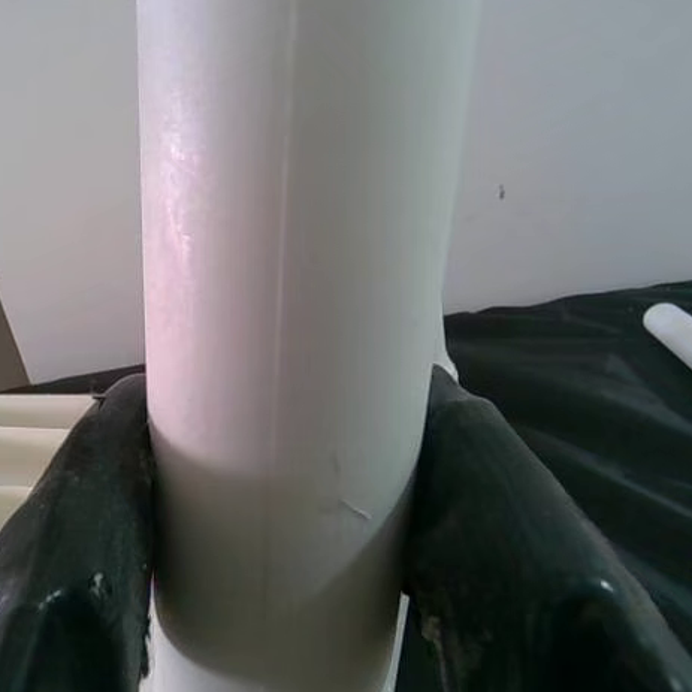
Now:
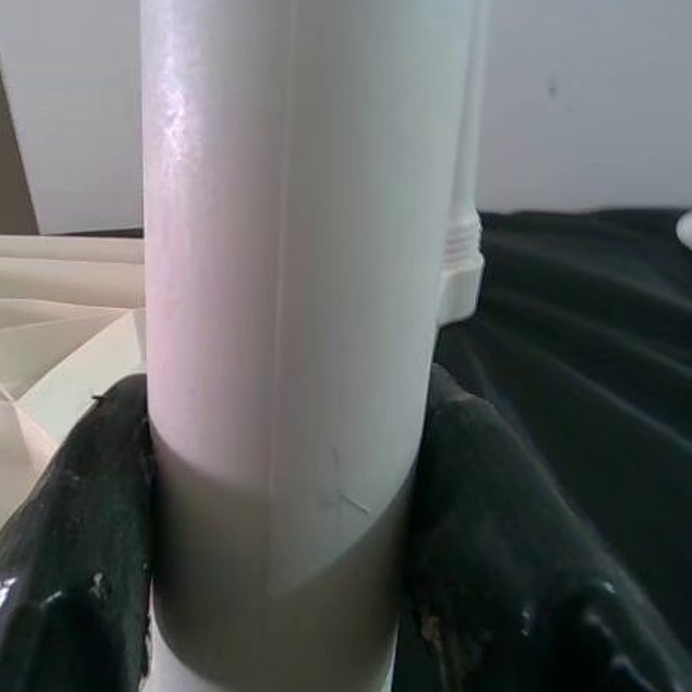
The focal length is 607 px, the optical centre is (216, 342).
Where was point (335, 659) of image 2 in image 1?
on the gripper
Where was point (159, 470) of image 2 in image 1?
on the gripper
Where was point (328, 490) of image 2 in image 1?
moved
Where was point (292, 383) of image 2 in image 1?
moved
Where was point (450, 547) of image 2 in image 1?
on the gripper
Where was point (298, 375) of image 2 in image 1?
moved
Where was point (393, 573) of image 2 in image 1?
on the gripper
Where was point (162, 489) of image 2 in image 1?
on the gripper
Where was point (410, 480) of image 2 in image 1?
on the gripper
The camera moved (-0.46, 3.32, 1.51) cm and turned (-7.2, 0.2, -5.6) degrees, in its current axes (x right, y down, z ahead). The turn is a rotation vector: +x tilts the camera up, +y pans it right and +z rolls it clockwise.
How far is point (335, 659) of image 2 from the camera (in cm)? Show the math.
Match in image 1: it moves with the camera, so can't triangulate
Estimated depth ~ 7.2 cm
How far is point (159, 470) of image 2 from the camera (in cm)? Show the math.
Match in image 1: it moves with the camera, so can't triangulate
Estimated depth ~ 7.2 cm
